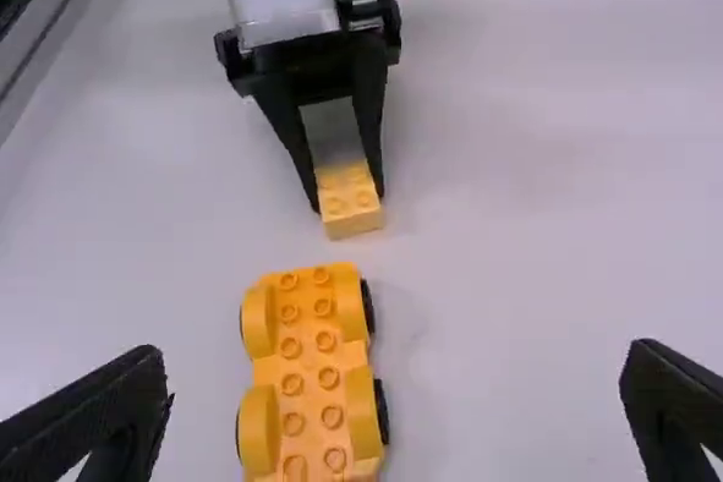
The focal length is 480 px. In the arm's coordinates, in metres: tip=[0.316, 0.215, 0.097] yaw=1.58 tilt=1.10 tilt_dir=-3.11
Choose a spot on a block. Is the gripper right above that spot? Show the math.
Block: pixel (351, 209)
Spot straight below the gripper: (414, 468)
Error right in the picture ≈ -0.030 m
Error up in the picture ≈ 0.120 m
Picture right, in the arm's axes = (cos(yaw), sin(yaw)) = (cos(1.58), sin(1.58)) = (-0.009, 1.000)
Picture up, in the arm's axes = (-sin(yaw), cos(yaw)) = (-1.000, -0.009)
Move = error right × picture right + error up × picture up = -0.030 × (-0.009, 1.000) + 0.120 × (-1.000, -0.009) = (-0.120, -0.031) m
Goal = tip + move = (0.316, 0.215) + (-0.120, -0.031) = (0.196, 0.184) m
Distance to move = √((-0.120)² + (-0.031)²) = 0.124 m
Lined up (within 0.02 m)? 0.124 ≥ 0.02, so no
